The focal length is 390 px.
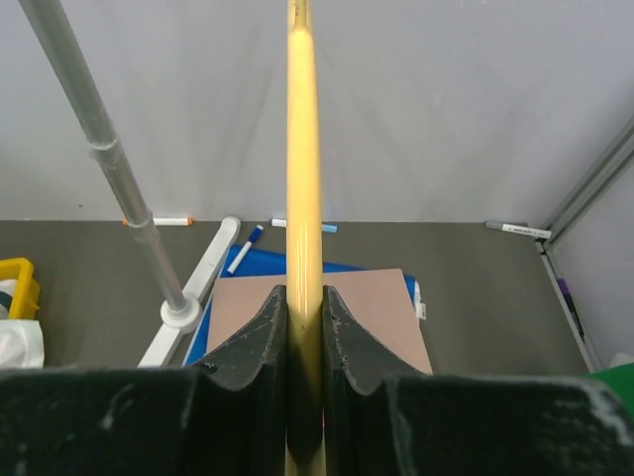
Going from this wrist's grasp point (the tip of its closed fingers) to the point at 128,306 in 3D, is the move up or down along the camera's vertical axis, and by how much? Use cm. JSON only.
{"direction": "down", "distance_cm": 8.3}

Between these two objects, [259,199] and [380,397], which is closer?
[380,397]

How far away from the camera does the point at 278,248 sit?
2.220 ft

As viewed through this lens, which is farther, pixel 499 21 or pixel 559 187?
pixel 559 187

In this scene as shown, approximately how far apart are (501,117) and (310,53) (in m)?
0.475

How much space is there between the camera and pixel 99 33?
434mm

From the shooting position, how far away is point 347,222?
28.24 inches

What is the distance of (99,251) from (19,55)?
0.316 meters

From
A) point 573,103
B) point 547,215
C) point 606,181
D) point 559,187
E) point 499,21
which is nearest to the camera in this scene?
point 499,21

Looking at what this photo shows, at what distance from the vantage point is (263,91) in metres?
0.501

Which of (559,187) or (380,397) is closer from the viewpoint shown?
(380,397)

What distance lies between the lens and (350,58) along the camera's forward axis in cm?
46.6

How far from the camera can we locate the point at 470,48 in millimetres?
457

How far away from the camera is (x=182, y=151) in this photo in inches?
22.77

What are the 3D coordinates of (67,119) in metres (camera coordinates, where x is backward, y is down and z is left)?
(-0.527, -0.167, 0.342)

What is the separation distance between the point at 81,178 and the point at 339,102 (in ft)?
1.410

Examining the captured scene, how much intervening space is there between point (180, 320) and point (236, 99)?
0.323 metres

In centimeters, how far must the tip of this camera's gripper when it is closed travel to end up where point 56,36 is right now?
21.6

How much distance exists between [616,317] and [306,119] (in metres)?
0.664

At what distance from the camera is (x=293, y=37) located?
157 mm

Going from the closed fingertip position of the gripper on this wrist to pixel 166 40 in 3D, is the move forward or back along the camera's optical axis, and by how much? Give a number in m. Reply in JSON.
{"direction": "forward", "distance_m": 0.293}

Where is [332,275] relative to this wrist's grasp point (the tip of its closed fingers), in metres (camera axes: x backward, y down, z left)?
(-0.486, 0.035, -0.029)

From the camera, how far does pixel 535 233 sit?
0.711 m

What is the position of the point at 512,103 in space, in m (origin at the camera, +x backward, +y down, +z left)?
(-0.520, -0.186, -0.265)

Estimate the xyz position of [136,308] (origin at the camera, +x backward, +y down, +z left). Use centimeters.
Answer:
(-60.7, 10.6, 28.4)

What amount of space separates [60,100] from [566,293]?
0.837 metres

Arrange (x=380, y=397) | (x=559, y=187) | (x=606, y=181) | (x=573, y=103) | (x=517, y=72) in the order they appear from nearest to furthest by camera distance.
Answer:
(x=380, y=397)
(x=517, y=72)
(x=573, y=103)
(x=606, y=181)
(x=559, y=187)
